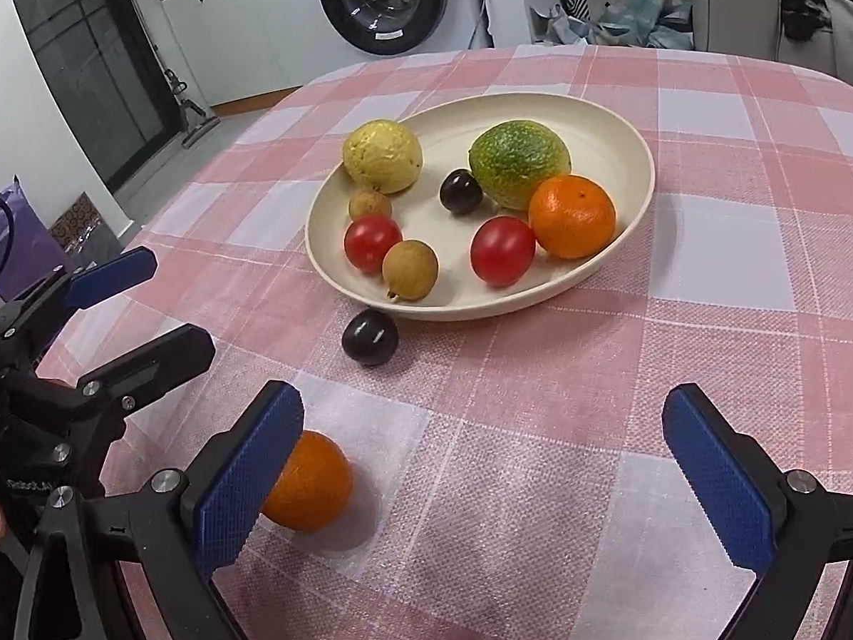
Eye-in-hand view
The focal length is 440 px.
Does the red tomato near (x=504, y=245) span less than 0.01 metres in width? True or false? false
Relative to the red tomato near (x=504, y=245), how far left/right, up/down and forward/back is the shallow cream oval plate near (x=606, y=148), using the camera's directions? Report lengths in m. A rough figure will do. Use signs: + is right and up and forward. 0.07, 0.06, 0.07
